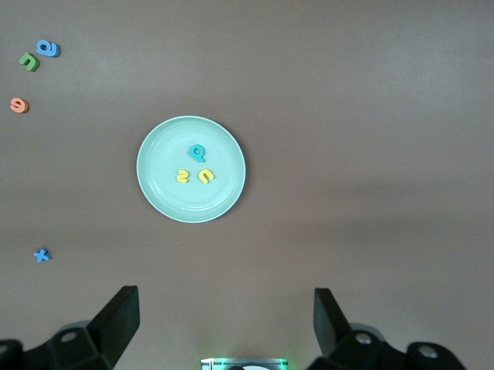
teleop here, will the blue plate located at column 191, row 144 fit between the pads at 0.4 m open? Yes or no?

Yes.

